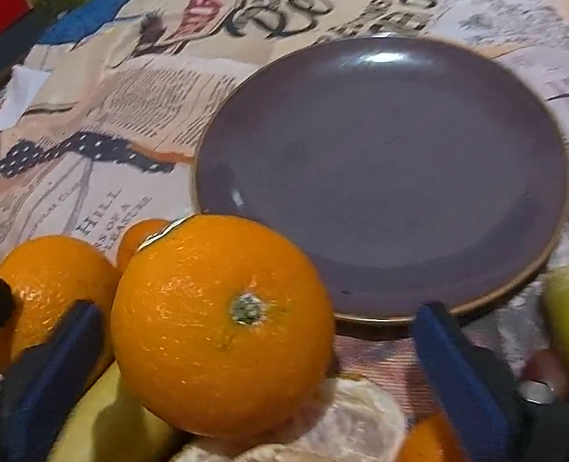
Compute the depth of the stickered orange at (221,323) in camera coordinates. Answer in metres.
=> 0.096 m
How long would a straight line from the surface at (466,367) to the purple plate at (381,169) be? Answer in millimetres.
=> 137 mm
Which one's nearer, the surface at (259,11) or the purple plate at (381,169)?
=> The purple plate at (381,169)
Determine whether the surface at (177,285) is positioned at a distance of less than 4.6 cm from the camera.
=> No
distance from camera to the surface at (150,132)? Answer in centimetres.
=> 25.5 cm
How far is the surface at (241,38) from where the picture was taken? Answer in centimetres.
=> 32.2 cm
